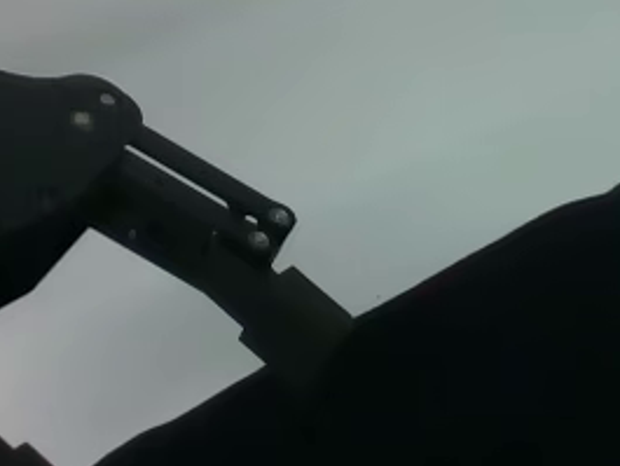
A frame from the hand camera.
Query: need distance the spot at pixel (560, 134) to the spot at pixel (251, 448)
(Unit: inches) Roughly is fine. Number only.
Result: 7
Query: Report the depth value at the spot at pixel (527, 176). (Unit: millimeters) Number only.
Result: 491
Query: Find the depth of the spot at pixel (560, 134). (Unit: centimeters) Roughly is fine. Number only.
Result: 51
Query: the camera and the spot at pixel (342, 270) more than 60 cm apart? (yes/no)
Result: no
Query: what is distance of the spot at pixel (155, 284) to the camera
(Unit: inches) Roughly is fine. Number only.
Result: 19
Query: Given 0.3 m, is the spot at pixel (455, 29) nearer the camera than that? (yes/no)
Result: no
